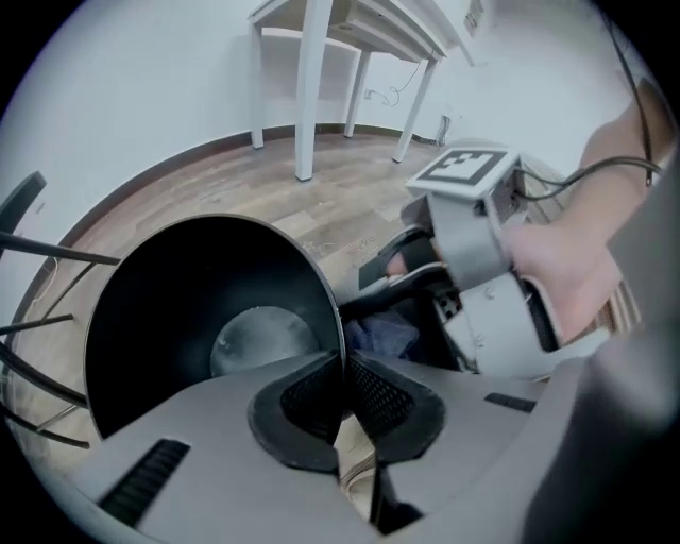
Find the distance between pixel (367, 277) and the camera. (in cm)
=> 12.3cm
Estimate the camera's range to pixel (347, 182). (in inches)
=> 25.8in
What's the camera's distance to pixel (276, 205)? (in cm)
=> 50.4cm
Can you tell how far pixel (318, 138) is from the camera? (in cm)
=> 94.7cm
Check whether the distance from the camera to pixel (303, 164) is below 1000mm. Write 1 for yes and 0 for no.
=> 1
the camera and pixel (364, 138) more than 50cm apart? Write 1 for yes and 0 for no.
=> 1
